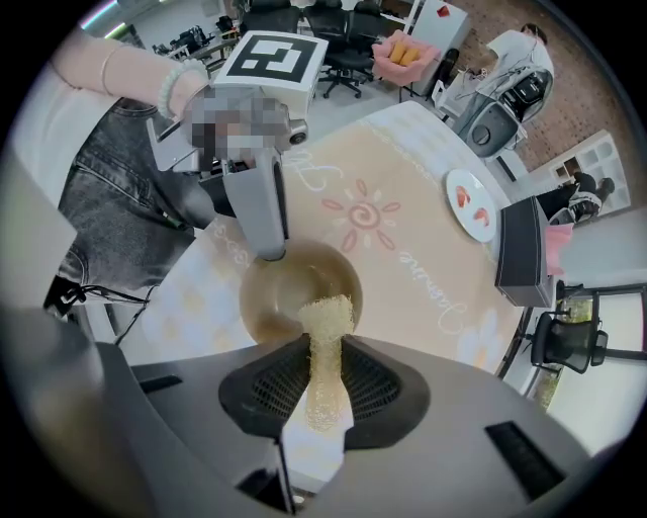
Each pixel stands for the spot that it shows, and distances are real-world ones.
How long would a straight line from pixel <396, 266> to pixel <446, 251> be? 10.1 cm.
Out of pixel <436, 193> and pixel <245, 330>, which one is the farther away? Pixel <436, 193>.
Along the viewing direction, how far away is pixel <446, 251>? 21.2 cm.
